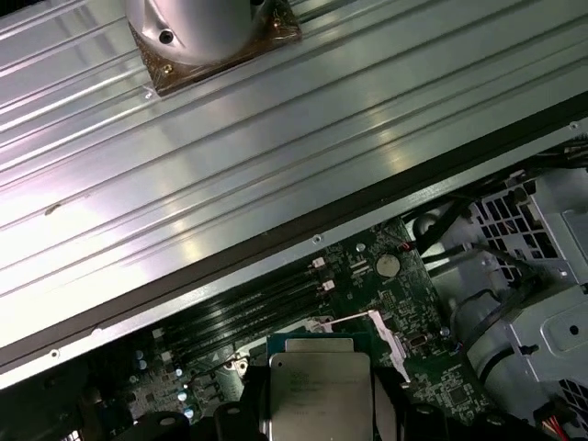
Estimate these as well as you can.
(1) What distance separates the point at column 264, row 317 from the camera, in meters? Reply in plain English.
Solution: The point at column 264, row 317 lies at roughly 0.316 meters from the camera.
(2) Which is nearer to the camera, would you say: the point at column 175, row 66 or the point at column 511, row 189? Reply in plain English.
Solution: Weighing the point at column 175, row 66 against the point at column 511, row 189 for camera distance, the nearer is the point at column 511, row 189.
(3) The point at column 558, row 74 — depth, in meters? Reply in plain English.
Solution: The point at column 558, row 74 has a depth from the camera of 0.362 meters.
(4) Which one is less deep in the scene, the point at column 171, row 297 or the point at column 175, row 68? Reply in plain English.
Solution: Checking the point at column 171, row 297 against the point at column 175, row 68, the one with less depth is the point at column 171, row 297.
